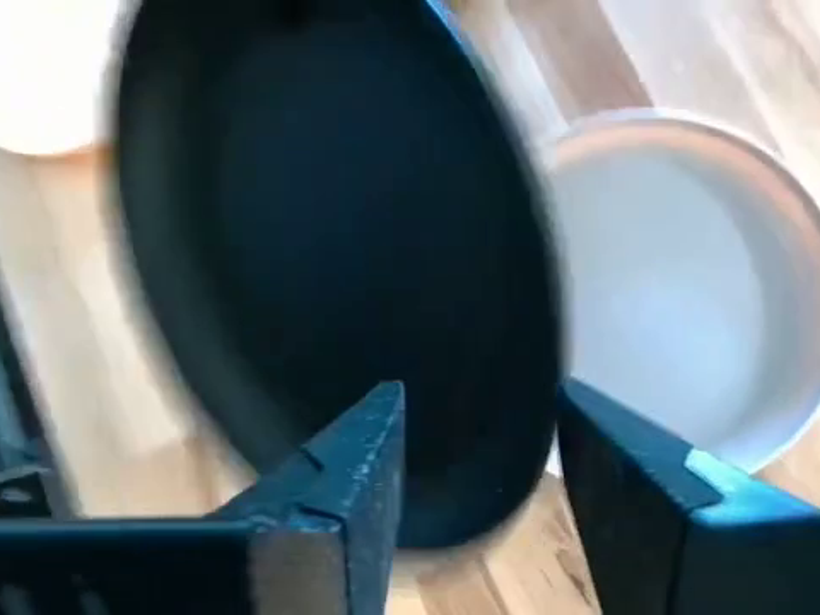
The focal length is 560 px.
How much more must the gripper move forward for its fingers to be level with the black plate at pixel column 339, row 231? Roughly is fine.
~69 millimeters.
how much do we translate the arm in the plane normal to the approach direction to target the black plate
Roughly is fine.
Left by 38 millimeters; up by 18 millimeters.
